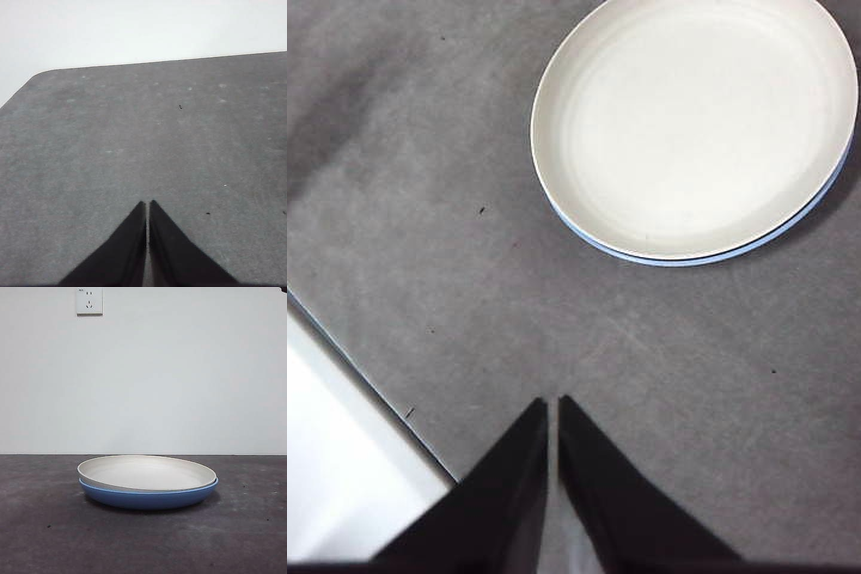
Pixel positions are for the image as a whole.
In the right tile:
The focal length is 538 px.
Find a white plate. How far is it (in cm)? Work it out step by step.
Pixel: (694, 126)
Opposite edges: (529, 133), (853, 133)
Apparent span = 853 - 529 = 324 px
Physical span ~ 19.9 cm
Distance from the camera = focal length * physical span / apparent span = 538 * 19.9 / 324 = 33.0 cm
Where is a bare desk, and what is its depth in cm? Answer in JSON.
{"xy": [396, 190], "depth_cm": 44.5}
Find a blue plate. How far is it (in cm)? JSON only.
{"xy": [721, 256], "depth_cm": 32.0}
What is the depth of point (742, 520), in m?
0.292
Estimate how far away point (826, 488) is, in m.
0.284
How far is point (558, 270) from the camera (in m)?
0.376
